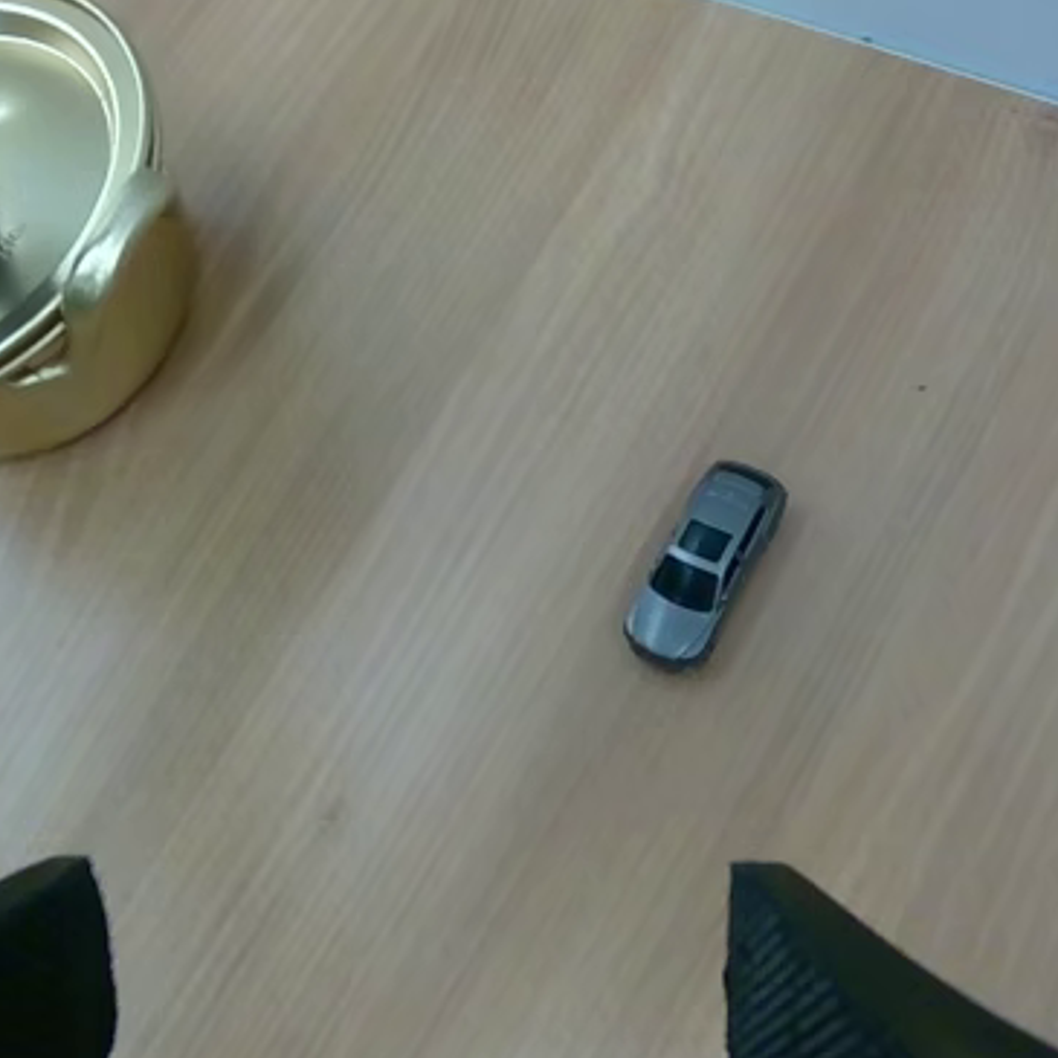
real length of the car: 66 millimeters
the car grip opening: 24 millimeters
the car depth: 328 millimeters
